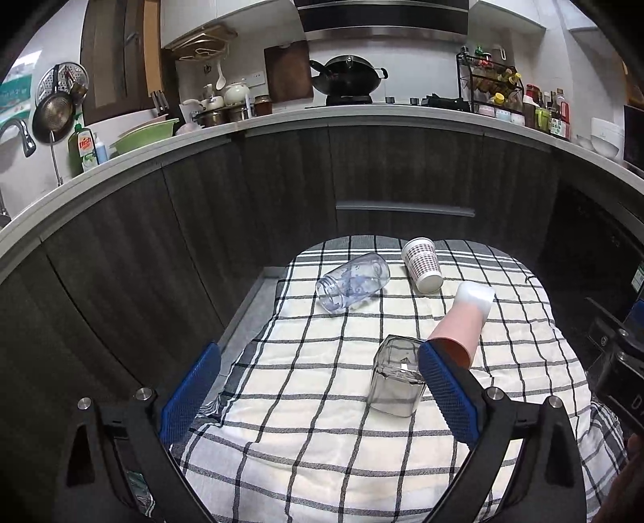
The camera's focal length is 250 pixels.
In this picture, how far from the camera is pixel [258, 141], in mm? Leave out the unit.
887
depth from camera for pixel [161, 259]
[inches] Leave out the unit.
23.3
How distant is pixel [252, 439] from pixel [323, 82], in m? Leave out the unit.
1.206
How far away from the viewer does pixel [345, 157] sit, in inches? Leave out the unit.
34.1
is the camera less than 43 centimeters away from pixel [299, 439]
yes
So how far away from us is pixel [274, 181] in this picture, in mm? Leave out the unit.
986
